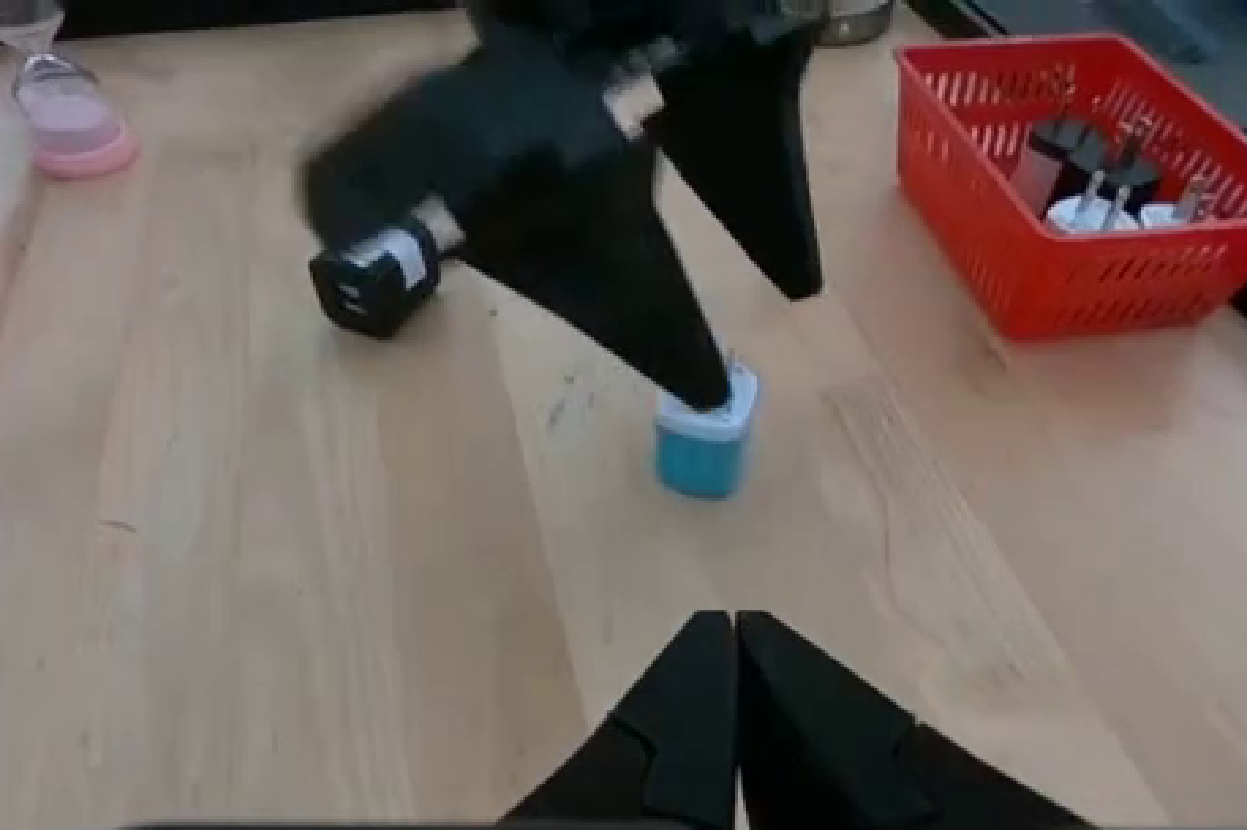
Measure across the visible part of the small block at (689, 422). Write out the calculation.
Actual span ≈ 2.9 cm
Endpoints: (656, 415), (746, 436)
Apparent span = √((746 - 656)² + (436 - 415)²) = 92 px
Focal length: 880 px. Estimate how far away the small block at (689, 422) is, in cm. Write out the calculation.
Depth = focal length × actual span / apparent span = 880 × 2.9 / 92 = 27.7 cm
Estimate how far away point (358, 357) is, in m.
0.334
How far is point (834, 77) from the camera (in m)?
0.489
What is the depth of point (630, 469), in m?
0.300
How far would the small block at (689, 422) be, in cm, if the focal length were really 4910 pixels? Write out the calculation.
Depth = focal length × actual span / apparent span = 4910 × 2.9 / 92 = 154.8 cm
